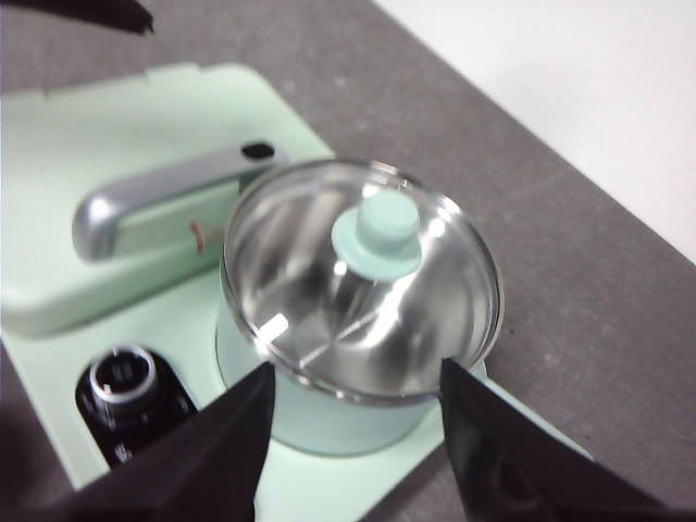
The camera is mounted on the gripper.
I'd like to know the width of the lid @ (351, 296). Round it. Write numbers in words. Fifteen centimetres.
